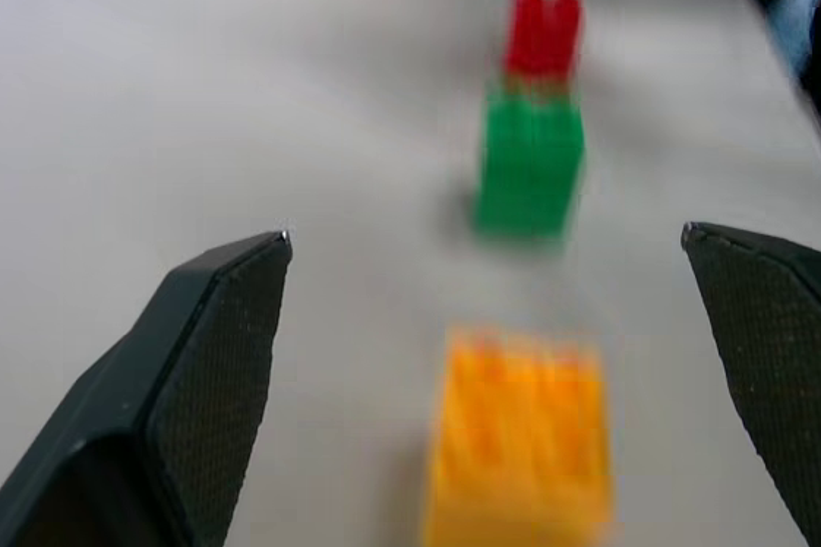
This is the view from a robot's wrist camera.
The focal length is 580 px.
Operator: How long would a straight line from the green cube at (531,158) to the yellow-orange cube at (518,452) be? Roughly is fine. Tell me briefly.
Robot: It comes to 9 centimeters.
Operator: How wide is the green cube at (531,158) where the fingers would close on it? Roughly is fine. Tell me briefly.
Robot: roughly 3 centimeters
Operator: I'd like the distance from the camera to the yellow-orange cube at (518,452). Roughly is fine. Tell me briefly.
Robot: That's 11 centimeters.
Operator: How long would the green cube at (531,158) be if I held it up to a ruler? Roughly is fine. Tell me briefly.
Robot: It's about 5 centimeters long.
